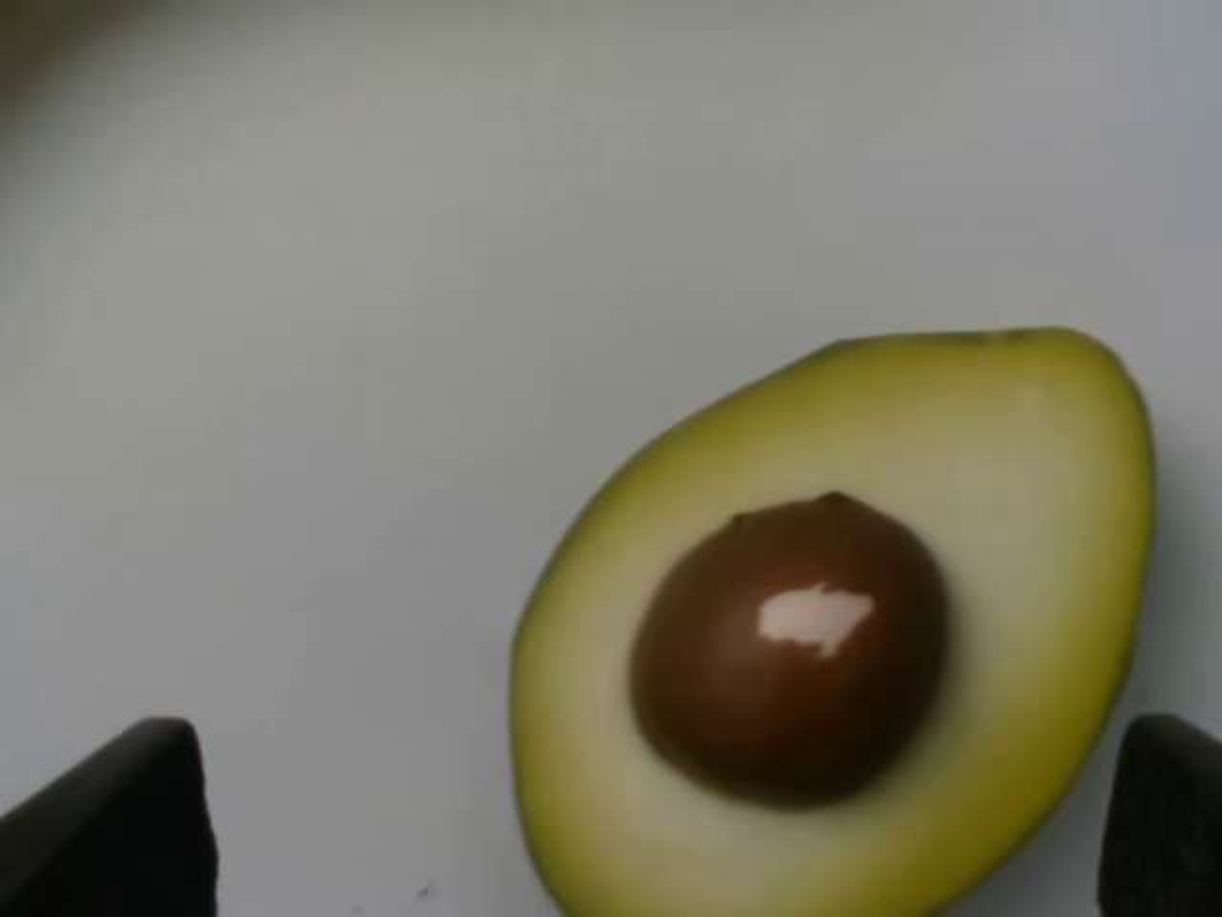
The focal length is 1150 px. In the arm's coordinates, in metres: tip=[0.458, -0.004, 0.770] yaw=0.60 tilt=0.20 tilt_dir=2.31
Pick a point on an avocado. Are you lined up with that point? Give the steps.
Avocado: pixel (825, 640)
Spot straight below the gripper: (650, 703)
Gap right in the picture ≈ 0.020 m
Gap up in the picture ≈ 0.009 m
Picture right, in the arm's axes = (cos(yaw), sin(yaw)) = (cos(0.60), sin(0.60)) = (0.825, 0.565)
Picture up, in the arm's axes = (-sin(yaw), cos(yaw)) = (-0.565, 0.825)
Move = gap right × picture right + gap up × picture up = 0.020 × (0.825, 0.565) + 0.009 × (-0.565, 0.825) = (0.011, 0.019) m
New position = tip + move = (0.458, -0.004) + (0.011, 0.019) = (0.469, 0.015) m
Length of the move = √(0.011² + 0.019²) = 0.022 m
Lined up (within 0.02 m)? 0.022 ≥ 0.02, so no
